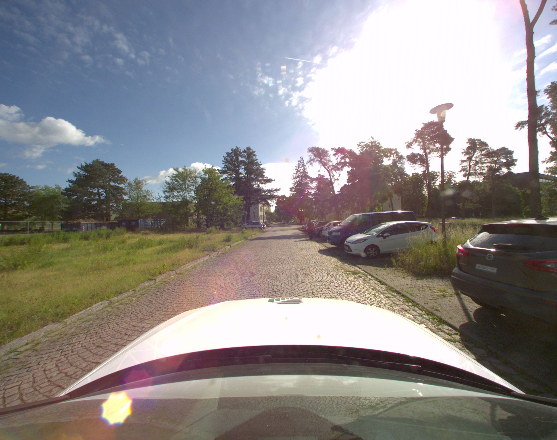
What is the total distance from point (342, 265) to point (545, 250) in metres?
5.31

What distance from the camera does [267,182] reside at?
179 ft

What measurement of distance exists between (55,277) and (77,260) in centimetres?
297

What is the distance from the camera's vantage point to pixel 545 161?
69591 mm

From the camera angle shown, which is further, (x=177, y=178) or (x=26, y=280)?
(x=177, y=178)

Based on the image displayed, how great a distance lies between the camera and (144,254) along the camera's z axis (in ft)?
30.0

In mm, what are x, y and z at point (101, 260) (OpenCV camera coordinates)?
(-7236, 1646, 8348)

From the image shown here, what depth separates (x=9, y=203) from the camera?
5968cm

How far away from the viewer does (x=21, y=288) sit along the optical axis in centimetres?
514

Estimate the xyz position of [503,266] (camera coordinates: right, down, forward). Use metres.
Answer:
(3.00, 0.65, 2.84)

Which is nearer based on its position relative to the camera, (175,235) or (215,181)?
(175,235)

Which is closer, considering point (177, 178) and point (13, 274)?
point (13, 274)

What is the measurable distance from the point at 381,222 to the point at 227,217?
26232 millimetres

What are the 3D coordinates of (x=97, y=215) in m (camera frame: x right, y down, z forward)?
(-45.13, -0.85, 50.82)

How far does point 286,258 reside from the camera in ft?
27.9

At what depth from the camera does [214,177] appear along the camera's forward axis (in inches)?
1271

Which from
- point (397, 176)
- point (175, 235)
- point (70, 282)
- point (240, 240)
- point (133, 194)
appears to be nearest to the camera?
point (70, 282)

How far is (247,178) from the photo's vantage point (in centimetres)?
4927

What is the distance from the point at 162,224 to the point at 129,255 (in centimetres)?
2503

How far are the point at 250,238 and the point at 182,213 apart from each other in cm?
1817

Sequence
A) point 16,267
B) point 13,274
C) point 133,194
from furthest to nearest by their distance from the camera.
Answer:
point 133,194, point 16,267, point 13,274

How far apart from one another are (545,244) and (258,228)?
30667 millimetres

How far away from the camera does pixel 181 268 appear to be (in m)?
7.19
